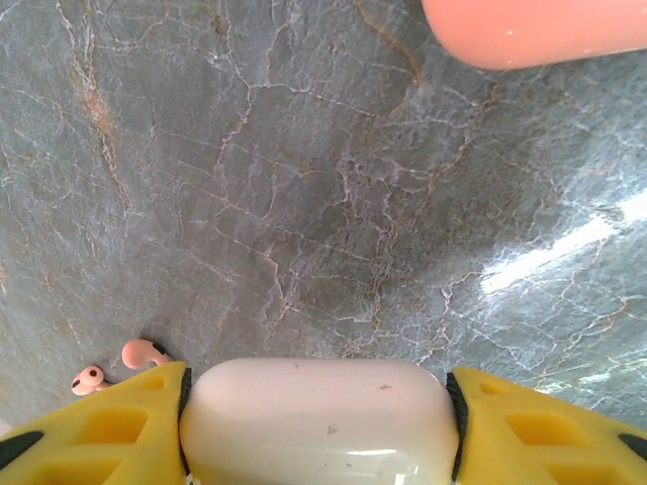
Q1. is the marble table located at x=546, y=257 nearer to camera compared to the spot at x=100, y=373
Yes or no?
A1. yes

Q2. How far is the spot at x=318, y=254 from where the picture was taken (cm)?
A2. 12.7

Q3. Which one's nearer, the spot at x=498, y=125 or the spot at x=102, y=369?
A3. spot at x=498, y=125

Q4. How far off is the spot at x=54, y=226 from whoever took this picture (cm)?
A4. 17.6

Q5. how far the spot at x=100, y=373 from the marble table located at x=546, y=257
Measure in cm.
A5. 26.9

